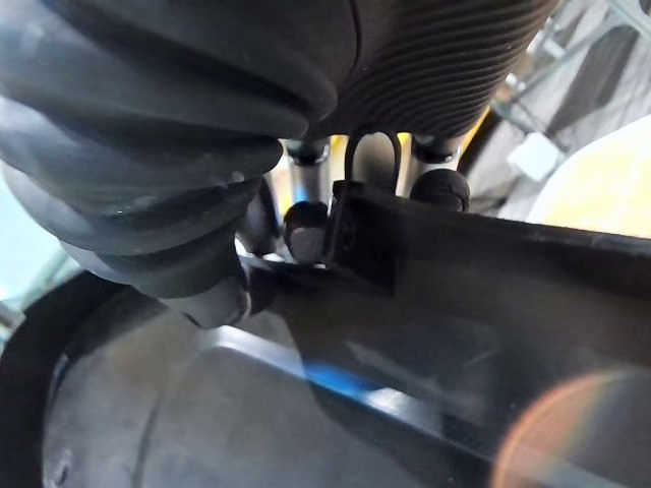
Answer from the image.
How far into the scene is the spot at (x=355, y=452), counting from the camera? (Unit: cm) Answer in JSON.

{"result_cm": 9.6}

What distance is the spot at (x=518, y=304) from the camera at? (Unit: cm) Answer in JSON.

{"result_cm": 9.7}

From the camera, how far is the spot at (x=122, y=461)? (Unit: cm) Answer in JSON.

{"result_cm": 12.5}

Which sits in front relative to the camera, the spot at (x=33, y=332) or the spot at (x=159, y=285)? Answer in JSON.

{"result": "spot at (x=159, y=285)"}

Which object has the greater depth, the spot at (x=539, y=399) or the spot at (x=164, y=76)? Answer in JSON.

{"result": "spot at (x=539, y=399)"}

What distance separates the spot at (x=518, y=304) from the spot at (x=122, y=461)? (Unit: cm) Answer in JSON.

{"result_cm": 16.2}

